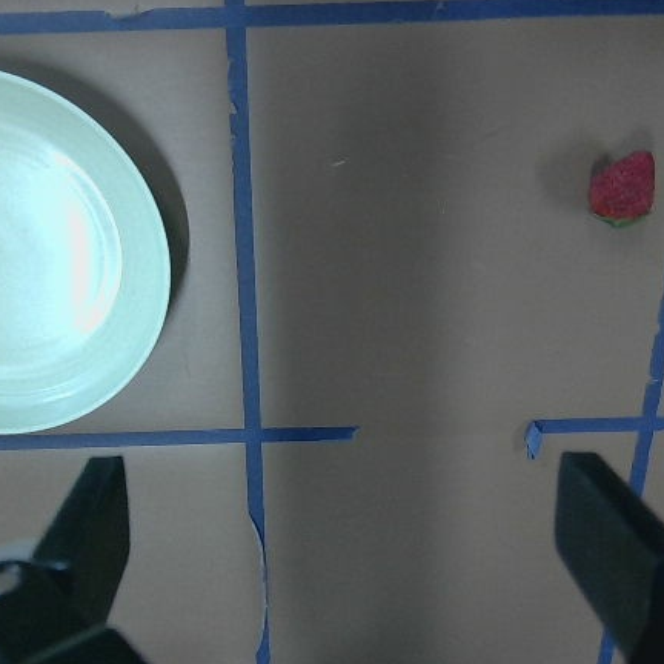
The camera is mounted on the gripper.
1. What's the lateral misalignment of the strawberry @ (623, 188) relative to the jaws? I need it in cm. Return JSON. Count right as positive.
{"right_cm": 14.9}
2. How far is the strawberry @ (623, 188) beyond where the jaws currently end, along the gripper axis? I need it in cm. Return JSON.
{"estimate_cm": 21.3}
